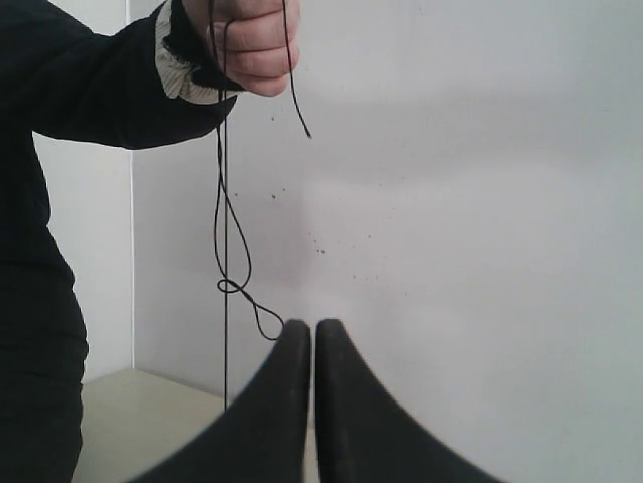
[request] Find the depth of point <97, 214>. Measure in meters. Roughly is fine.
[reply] Depth: 1.02 meters.
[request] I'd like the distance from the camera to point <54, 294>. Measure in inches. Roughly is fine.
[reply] That's 25 inches.
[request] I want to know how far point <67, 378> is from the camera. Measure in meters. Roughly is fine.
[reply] 0.64 meters, roughly.
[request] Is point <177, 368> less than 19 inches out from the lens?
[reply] no
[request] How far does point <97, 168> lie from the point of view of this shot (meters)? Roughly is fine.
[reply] Approximately 1.01 meters.
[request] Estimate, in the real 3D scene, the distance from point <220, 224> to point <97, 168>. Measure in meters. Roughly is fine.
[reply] It's about 0.29 meters.
